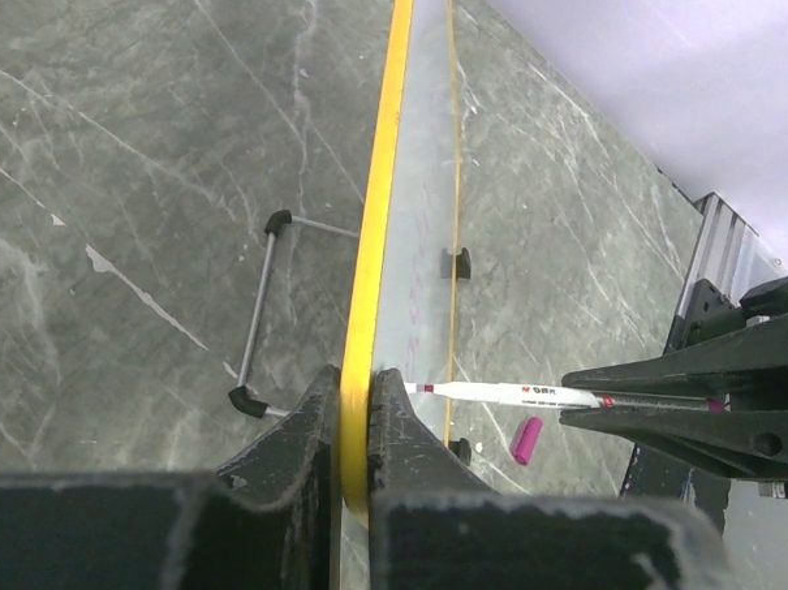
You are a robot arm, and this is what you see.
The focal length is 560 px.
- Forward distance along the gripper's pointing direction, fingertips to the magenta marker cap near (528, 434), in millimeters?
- 131 mm.
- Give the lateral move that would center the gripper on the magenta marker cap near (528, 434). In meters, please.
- 0.119 m to the right.
